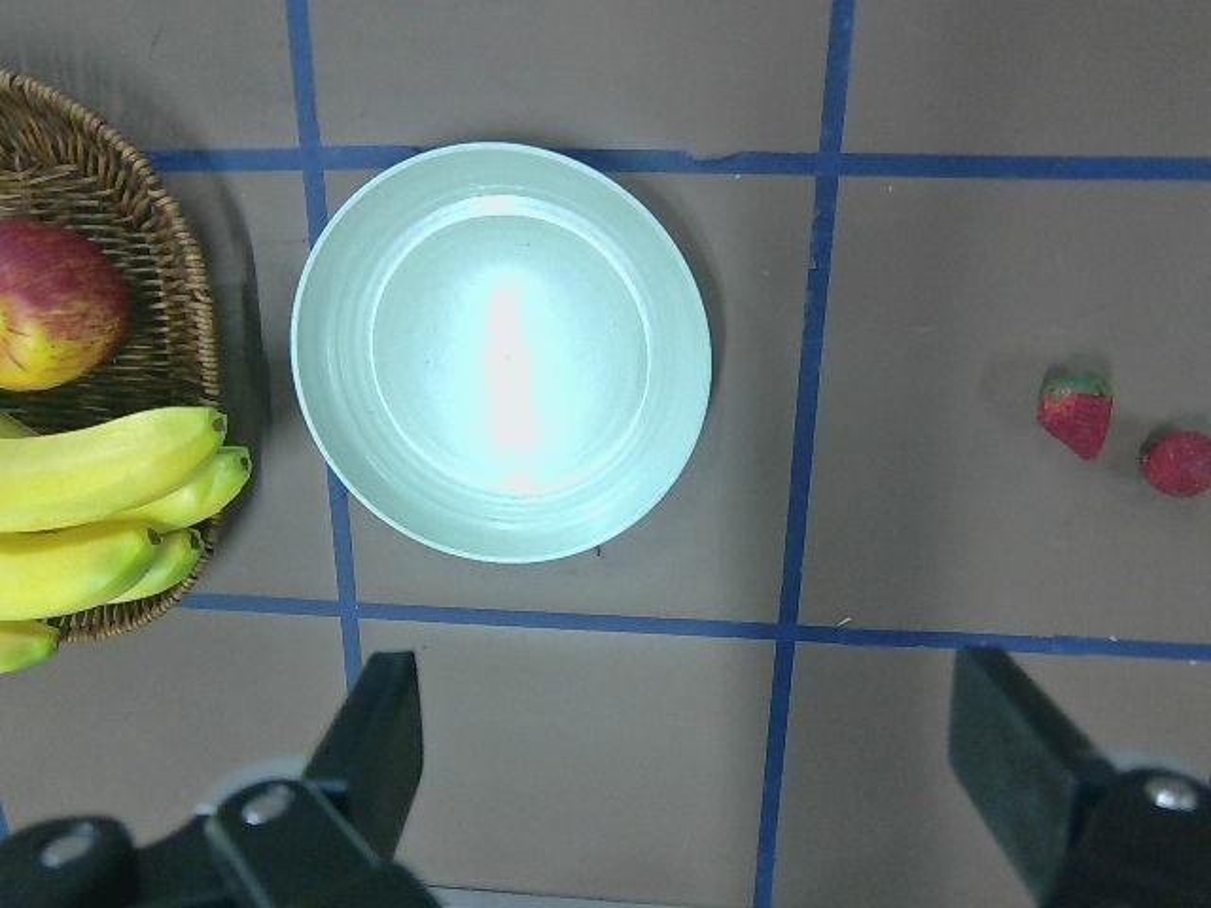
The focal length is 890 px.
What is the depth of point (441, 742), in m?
0.511
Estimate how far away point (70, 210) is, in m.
0.425
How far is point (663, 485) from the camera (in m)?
0.424
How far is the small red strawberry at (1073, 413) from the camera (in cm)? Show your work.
True size: about 3.3 cm
Edge pixels: (1067, 445), (1082, 373)
Size in the image = sqrt((1082 - 1067)^2 + (445 - 373)^2) = 74 px
Distance from the camera = focal length * true size / size in the image = 890 * 3.3 / 74 = 39.7 cm
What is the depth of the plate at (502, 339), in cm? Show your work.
True size: about 19.6 cm
Edge pixels: (501, 144), (501, 560)
Size in the image = 560 - 144 = 416 px
Distance from the camera = focal length * true size / size in the image = 890 * 19.6 / 416 = 41.9 cm
